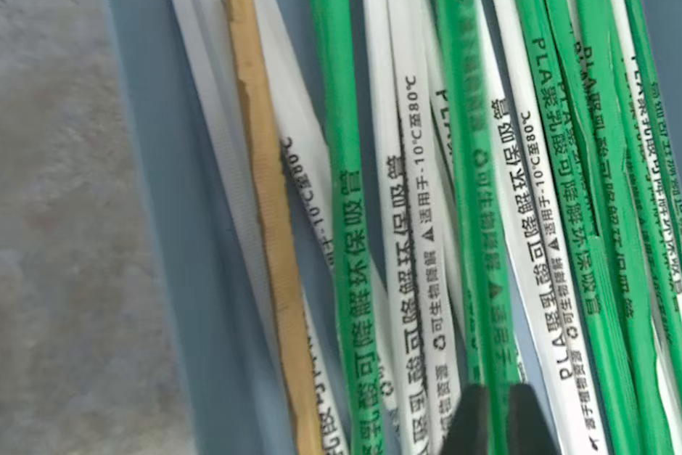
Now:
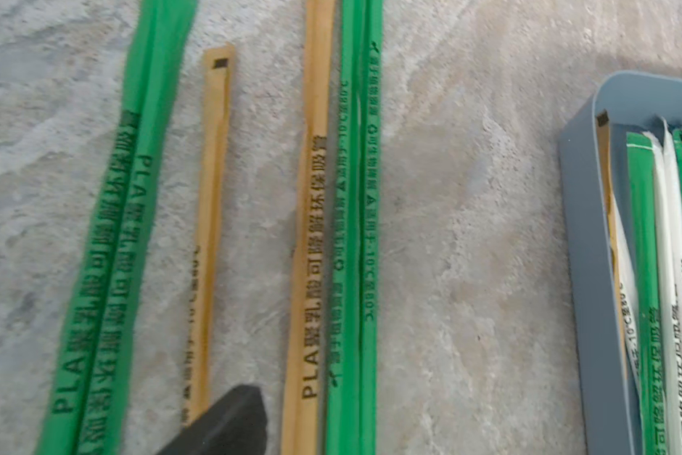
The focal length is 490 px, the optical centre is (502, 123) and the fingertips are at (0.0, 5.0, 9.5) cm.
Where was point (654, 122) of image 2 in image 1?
out of view
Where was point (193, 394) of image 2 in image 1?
out of view
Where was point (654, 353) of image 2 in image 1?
[353, 241]
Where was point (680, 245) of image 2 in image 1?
[408, 53]
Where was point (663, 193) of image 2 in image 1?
out of view
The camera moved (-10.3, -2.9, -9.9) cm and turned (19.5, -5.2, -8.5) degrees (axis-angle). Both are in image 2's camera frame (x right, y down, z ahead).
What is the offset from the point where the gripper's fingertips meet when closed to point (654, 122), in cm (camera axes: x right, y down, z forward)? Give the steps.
In image 1: out of view, so can't triangulate
Depth by eye ≈ 26.8 cm
Right of the camera = (x - centre x) · depth / focal length = (654 - 502) · 26.8 / 490 = 8.3 cm
Down from the camera = (y - centre y) · depth / focal length = (122 - 123) · 26.8 / 490 = -0.1 cm
From the fingertips = (right, down, depth) - fingertips = (8.3, -0.1, 26.8) - (0.0, 5.0, 9.5) = (8.3, -5.1, 17.3) cm
Between the fingers? no
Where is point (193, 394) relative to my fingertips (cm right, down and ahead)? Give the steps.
In image 1: out of view, so can't triangulate
Depth by eye ≈ 15.5 cm
Right of the camera ≈ -9.8 cm
Down from the camera ≈ 8.0 cm
From the fingertips = (right, down, depth) - fingertips = (-9.8, 8.0, 15.5) - (0.0, 5.0, 9.5) = (-9.8, 3.0, 6.0) cm
Between the fingers? no
